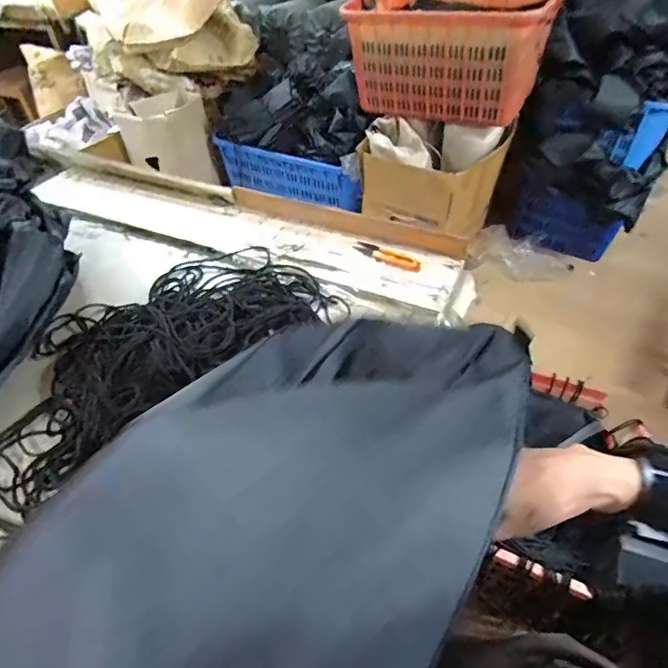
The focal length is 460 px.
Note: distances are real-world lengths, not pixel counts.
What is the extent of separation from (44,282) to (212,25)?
5.210 feet

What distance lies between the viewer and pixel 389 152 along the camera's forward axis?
4.562ft

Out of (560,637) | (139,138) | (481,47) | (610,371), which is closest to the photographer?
(560,637)

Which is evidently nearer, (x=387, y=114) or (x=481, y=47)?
(x=481, y=47)

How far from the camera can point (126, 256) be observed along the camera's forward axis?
66.1 centimetres

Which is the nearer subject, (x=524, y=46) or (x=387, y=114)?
(x=524, y=46)

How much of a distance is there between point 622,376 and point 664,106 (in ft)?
2.511

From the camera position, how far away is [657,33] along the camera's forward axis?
3.890 feet

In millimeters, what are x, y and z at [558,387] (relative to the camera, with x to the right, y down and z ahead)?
(498, 118, 1009)

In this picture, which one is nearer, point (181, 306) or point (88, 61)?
point (181, 306)

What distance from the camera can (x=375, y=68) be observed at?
4.519 feet

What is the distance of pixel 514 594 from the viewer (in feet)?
2.948

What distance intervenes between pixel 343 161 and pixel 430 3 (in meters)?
0.536

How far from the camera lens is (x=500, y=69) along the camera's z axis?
1.207 metres

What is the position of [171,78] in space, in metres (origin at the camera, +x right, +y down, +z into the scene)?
(-0.586, -0.924, 1.647)

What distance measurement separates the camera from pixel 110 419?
45.1 cm

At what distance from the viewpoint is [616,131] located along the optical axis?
132.1cm

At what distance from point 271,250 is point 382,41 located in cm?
101.0

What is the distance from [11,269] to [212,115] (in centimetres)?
158.3

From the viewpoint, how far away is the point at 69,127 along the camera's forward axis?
169.8 cm

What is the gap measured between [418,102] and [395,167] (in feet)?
0.653

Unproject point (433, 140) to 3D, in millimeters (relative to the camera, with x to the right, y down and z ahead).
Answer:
(316, -614, 1445)

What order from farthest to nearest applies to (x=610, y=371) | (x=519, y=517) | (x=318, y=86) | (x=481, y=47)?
1. (x=318, y=86)
2. (x=610, y=371)
3. (x=481, y=47)
4. (x=519, y=517)
